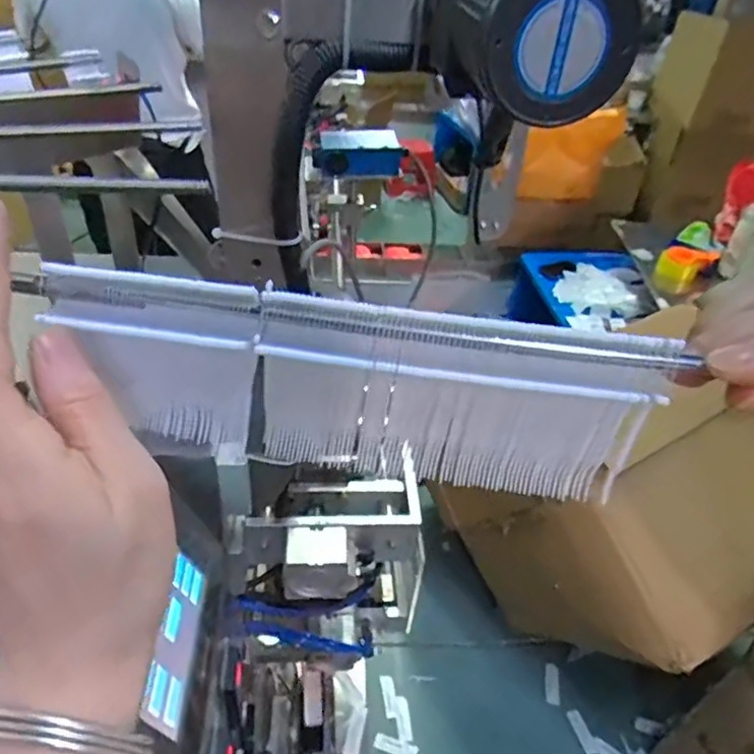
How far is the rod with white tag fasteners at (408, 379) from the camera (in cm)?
23.0
